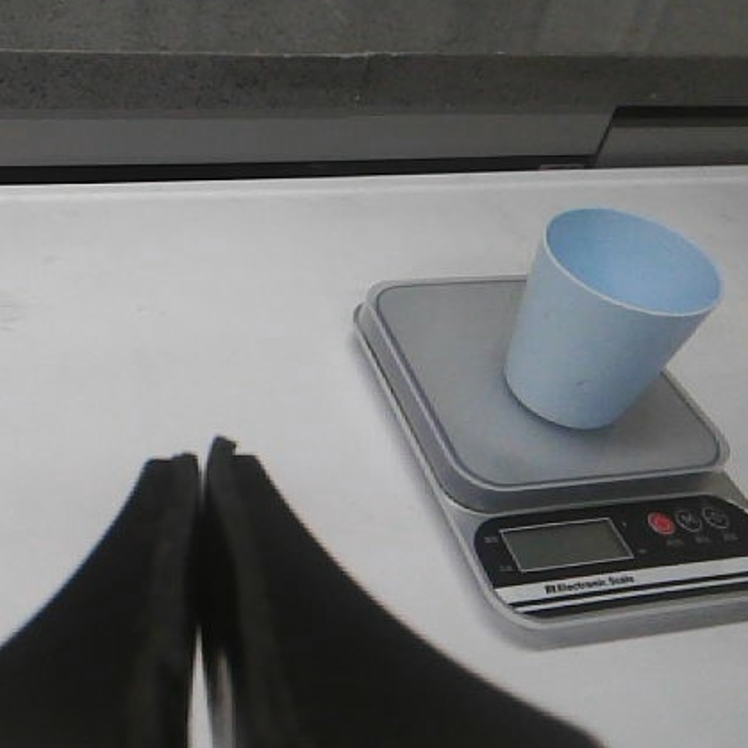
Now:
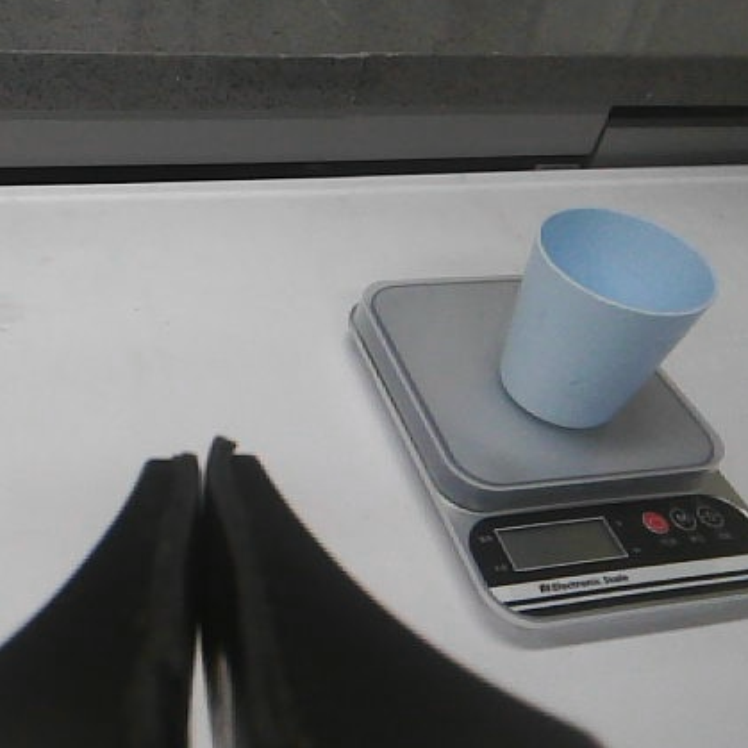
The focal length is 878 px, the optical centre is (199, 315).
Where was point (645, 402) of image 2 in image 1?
[651, 403]
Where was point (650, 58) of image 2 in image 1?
[655, 58]
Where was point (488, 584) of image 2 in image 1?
[493, 585]
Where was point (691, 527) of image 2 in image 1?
[697, 528]
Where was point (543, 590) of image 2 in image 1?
[549, 590]
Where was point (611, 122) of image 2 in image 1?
[615, 122]
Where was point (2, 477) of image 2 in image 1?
[6, 476]
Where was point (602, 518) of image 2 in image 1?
[608, 519]
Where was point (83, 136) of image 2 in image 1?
[86, 135]
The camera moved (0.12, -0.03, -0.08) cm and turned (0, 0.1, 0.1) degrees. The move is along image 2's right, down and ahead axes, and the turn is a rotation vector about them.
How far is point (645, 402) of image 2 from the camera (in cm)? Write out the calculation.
Match in image 1: (651, 403)
Lens distortion: small
Without the rotation = (651, 403) rotated by (0, -0.1, -0.1) degrees = (649, 402)
Disparity in x = 649 - 645 = 4 px, too small to triangulate
Depth ≈ 43.1 cm
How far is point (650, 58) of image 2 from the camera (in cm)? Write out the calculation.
Match in image 1: (655, 58)
Lens distortion: small
Without the rotation = (655, 58) rotated by (0, -0.1, -0.1) degrees = (653, 57)
Disparity in x = 653 - 650 = 3 px, too small to triangulate
Depth ≈ 59.5 cm
